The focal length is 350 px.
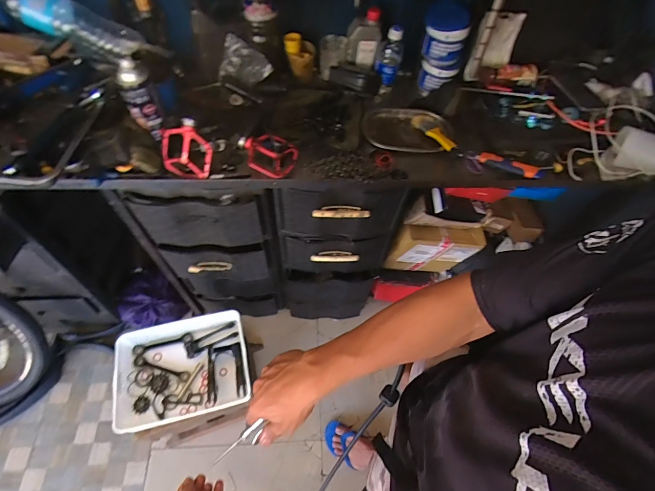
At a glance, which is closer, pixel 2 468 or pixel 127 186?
pixel 127 186

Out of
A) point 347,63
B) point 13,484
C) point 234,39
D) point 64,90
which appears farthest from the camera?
point 13,484

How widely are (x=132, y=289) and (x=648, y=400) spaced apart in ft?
4.925

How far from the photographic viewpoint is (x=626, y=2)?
79.9cm

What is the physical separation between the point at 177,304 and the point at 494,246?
1235 millimetres

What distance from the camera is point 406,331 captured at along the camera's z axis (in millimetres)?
413

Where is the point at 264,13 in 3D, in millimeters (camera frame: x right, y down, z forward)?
(-139, -510, 761)

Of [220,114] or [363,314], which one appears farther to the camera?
[363,314]

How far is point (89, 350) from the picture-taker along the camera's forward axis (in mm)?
1401

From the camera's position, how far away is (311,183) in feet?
2.534

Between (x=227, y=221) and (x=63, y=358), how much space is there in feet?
3.533

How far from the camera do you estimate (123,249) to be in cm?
136.9

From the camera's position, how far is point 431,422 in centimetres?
44.5

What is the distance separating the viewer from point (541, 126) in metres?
0.824

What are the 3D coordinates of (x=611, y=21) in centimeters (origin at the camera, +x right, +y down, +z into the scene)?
(68.5, -54.2, 83.5)

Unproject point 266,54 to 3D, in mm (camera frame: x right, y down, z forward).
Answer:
(-148, -467, 847)

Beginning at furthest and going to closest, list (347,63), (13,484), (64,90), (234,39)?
1. (13,484)
2. (347,63)
3. (234,39)
4. (64,90)

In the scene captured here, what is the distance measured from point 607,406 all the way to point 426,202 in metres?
0.842

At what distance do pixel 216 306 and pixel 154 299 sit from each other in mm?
249

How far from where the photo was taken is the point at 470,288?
398 millimetres

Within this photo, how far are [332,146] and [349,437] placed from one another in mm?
1008

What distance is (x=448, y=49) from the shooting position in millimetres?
865

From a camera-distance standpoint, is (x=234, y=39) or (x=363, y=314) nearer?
(x=234, y=39)
